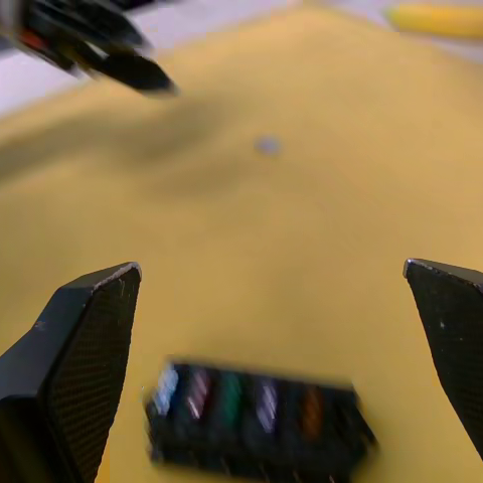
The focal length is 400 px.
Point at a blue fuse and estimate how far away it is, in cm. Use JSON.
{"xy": [168, 382], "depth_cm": 17.6}
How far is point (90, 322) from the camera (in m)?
0.069
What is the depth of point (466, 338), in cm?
7.7
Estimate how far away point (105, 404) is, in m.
0.075
